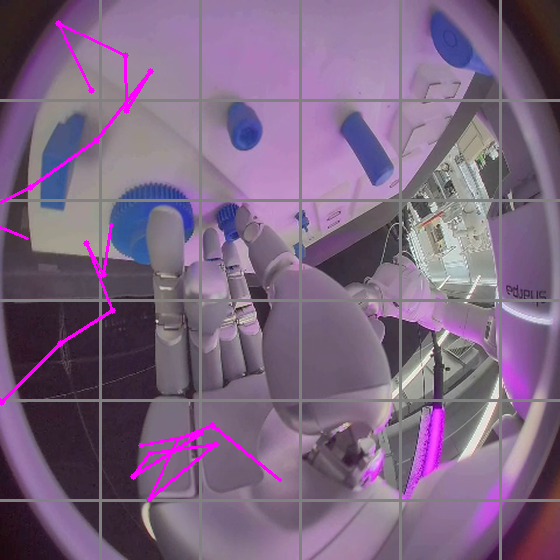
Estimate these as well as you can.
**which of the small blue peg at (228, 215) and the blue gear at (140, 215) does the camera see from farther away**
The small blue peg

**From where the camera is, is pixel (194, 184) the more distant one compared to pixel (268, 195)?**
No

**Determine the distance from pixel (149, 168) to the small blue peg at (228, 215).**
Approximately 0.067m

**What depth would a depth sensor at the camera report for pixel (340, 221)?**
Approximately 0.267m

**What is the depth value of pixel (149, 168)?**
Approximately 0.061m

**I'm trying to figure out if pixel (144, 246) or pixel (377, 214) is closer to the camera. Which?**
Pixel (144, 246)

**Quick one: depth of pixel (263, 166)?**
Approximately 0.088m

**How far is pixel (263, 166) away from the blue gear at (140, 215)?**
Approximately 0.079m

